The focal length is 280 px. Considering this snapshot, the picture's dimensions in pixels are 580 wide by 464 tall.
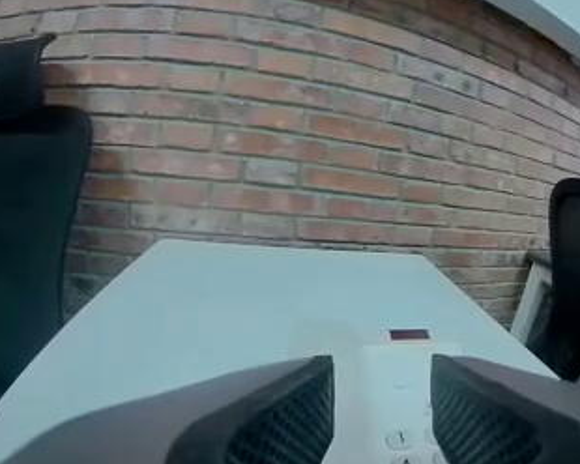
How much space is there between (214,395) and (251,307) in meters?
0.332

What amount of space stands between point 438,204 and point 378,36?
0.443 metres

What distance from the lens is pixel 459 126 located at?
594mm

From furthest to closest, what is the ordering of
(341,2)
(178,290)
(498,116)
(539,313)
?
(539,313)
(498,116)
(341,2)
(178,290)

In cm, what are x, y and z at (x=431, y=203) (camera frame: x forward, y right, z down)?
(65.2, 35.4, -7.4)

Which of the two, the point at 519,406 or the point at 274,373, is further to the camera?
the point at 274,373

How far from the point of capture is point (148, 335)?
339 mm

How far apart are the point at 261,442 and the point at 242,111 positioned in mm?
597

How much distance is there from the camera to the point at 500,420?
0.059 m

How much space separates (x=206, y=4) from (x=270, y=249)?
538 millimetres

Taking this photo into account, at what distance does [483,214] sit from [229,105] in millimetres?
712

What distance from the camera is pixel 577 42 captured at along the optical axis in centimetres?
41.0

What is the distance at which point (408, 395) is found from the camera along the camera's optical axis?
188 millimetres

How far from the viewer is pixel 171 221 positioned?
641mm

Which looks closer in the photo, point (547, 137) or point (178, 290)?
point (178, 290)

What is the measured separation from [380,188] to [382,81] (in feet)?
0.821

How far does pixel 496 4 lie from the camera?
446mm

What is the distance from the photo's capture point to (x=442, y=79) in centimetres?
55.9

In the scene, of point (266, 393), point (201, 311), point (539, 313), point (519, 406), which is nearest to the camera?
point (519, 406)

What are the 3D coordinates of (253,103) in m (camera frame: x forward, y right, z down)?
(0.575, -0.085, -0.263)

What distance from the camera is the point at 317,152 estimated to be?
0.608 meters

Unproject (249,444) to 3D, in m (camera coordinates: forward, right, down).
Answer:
(0.074, -0.015, 0.060)

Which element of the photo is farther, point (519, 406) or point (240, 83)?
point (240, 83)
